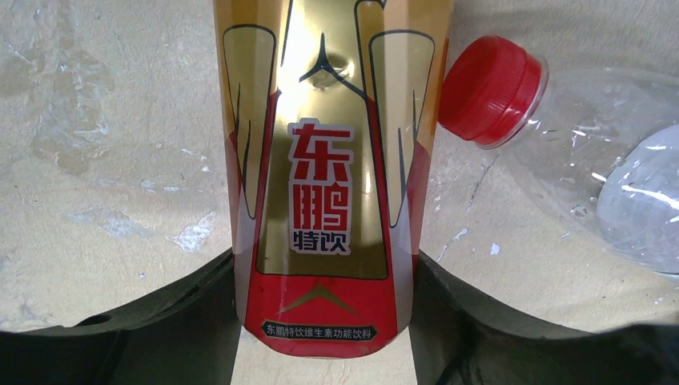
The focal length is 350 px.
<question>Please report the distance between the lens and the spot at (628, 48). Use a full sentence.</question>
<answer>Seen from the camera, the spot at (628, 48) lies at a depth of 137 mm.</answer>
<question>Could you check which is nearer to the camera, the spot at (391, 124) or the spot at (185, 176)? Use a full sentence.</question>
<answer>Out of the spot at (391, 124) and the spot at (185, 176), closest to the camera is the spot at (391, 124).</answer>
<question>Work out how far the spot at (197, 34) is from the spot at (618, 62). Use a full sentence.</question>
<answer>The spot at (197, 34) and the spot at (618, 62) sit about 169 mm from each other.</answer>
<question>checking depth order, the spot at (637, 123) or the spot at (434, 204) nearer the camera? Use a full sentence.</question>
<answer>Comparing how far the spot at (637, 123) and the spot at (434, 204) are from the camera, the nearer is the spot at (637, 123).</answer>
<question>Please tell me the depth of the spot at (618, 62) as seen from the camera. Use a full sentence.</question>
<answer>The range from the camera to the spot at (618, 62) is 139 mm.</answer>
<question>Distance of the spot at (197, 34) from the lens? Tell me briefly.</question>
<answer>The spot at (197, 34) sits 133 mm from the camera.</answer>
